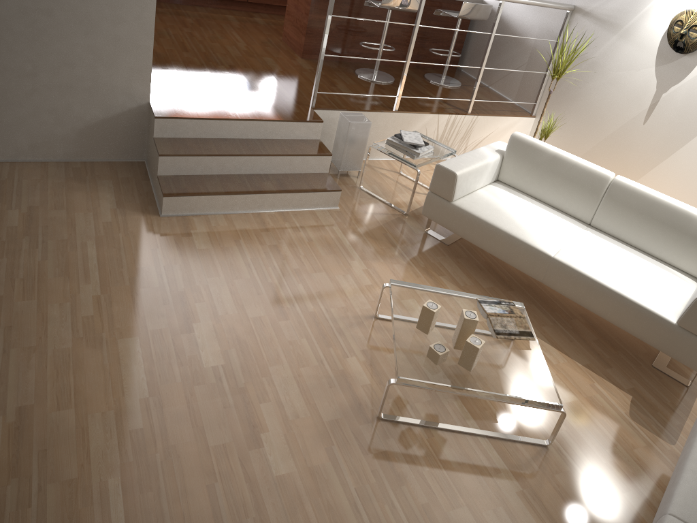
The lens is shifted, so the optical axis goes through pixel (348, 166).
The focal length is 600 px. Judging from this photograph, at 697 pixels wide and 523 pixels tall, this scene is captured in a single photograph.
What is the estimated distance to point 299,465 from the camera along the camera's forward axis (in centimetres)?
233

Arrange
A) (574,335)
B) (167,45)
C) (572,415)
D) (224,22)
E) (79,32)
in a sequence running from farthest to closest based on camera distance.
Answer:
(224,22), (167,45), (79,32), (574,335), (572,415)

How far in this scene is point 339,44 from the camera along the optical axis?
5.89 meters

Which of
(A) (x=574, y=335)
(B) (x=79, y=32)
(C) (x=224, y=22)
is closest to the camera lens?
(A) (x=574, y=335)

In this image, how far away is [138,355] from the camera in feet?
8.71

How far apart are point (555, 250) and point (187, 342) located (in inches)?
83.1

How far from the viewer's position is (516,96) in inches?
231

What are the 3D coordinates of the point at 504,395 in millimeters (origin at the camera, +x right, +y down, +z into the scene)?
(662, 976, 2538)

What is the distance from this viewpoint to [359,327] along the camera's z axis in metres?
3.12

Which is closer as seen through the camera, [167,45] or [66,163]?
[66,163]

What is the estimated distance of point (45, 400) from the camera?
236 cm

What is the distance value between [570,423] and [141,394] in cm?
196

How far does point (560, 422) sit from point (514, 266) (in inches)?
44.6

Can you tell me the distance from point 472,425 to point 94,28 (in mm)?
3132

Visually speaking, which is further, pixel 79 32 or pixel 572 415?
pixel 79 32

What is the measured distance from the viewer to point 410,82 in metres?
5.82

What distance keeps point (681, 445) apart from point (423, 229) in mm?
1934

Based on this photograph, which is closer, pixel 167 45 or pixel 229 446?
pixel 229 446

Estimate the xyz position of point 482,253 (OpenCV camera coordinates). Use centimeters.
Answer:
(91, 60, 406)

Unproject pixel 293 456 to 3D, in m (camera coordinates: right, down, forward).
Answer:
(-0.22, 1.15, 2.36)

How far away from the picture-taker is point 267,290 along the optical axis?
3.25 meters

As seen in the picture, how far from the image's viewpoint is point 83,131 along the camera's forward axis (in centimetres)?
400

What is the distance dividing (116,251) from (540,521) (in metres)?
2.42
